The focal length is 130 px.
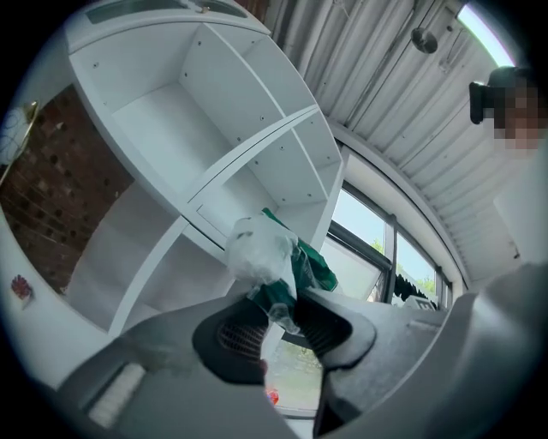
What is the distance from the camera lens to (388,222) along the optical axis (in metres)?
1.265

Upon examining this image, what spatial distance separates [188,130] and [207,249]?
0.397 metres

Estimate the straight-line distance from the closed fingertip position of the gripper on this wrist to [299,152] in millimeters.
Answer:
334

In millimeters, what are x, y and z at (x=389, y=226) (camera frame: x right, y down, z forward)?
(1300, 62, 1230)

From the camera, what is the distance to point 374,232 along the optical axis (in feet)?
3.997

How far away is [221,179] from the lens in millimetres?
175

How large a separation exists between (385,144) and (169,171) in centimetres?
177.1

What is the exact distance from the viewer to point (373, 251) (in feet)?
3.114

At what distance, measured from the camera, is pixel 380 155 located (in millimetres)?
1042

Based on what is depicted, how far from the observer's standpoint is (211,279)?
0.364 m

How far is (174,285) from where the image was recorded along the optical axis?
0.939ft

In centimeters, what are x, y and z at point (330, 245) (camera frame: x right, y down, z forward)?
(44.8, 20.6, 104.5)

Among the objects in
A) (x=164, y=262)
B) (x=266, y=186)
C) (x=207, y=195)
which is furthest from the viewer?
(x=266, y=186)

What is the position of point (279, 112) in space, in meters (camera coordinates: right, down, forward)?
(0.006, -0.268, 0.264)

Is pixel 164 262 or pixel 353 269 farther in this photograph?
pixel 353 269

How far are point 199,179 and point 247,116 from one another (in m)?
0.284

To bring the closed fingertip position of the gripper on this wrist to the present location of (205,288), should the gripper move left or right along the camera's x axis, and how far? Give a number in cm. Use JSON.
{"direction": "left", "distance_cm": 23.3}

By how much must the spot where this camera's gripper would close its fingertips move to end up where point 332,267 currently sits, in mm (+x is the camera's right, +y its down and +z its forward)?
(453, 327, 888)

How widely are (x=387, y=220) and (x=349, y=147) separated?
95.7cm

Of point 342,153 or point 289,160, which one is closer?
point 289,160

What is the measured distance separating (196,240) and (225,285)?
1.037ft

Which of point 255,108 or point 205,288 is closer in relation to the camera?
point 255,108

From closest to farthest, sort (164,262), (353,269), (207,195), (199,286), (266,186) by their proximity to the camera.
(207,195) < (164,262) < (199,286) < (266,186) < (353,269)

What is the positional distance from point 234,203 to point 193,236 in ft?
0.964

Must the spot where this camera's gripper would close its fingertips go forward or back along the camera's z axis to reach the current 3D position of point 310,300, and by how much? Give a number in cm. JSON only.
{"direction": "back", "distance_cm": 2.9}

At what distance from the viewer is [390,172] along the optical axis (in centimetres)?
104.2

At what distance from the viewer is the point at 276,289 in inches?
3.39
